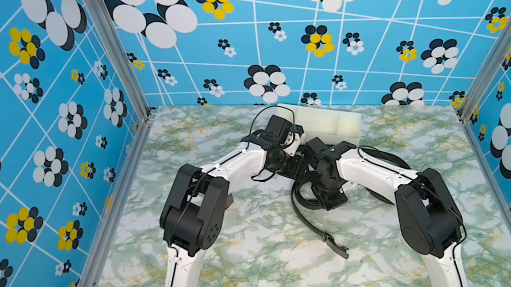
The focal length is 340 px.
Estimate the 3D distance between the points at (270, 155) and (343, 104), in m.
0.57
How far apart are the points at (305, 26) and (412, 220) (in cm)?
67.5
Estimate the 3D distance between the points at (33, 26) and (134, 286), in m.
0.65
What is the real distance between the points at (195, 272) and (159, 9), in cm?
74.0
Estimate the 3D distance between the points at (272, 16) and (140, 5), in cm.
37.8
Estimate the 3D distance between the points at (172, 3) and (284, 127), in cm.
49.0
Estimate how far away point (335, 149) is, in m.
0.77
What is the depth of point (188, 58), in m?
1.09
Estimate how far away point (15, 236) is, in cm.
68.6
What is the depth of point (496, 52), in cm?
104.3
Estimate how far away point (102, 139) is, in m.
1.01
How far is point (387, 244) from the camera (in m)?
0.91
